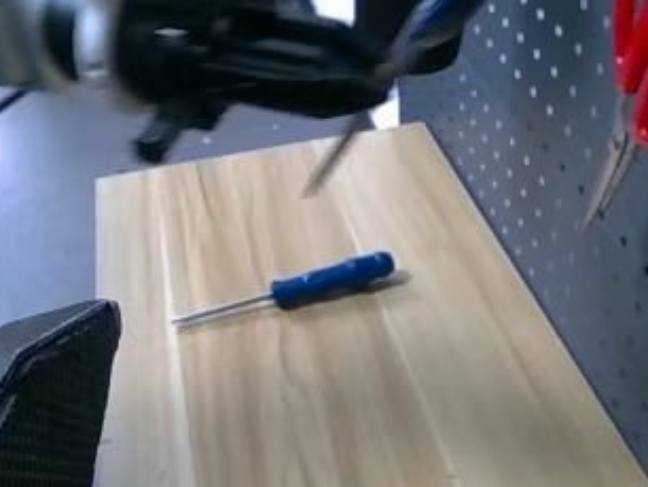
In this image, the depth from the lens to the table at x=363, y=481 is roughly 449 millimeters.
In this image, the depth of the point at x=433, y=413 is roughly 482 millimeters.
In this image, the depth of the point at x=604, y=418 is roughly 469 millimeters.
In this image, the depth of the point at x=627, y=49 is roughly 320 millimeters.
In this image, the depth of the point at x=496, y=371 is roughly 505 millimeters.
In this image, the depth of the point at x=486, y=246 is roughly 605 millimeters.
